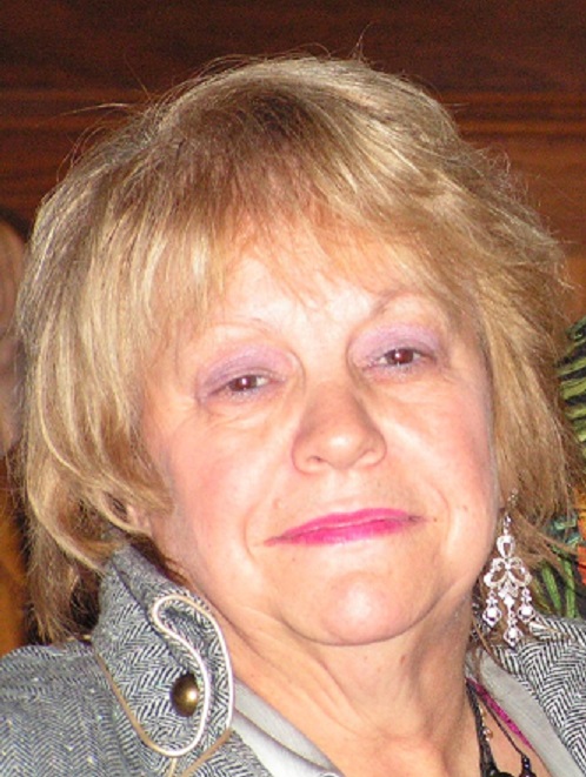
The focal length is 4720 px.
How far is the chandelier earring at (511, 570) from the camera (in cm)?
187.0
